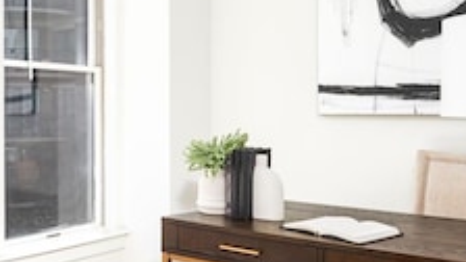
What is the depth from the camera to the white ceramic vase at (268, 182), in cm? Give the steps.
Edge pixels: (266, 150), (266, 221)
True size across the view ≈ 27.3 cm
Size in the image = 221 - 150 = 71 px
Focal length ≈ 580 px
Distance from the camera = focal length × true size / size in the image = 580 × 27.3 / 71 = 223.0 cm
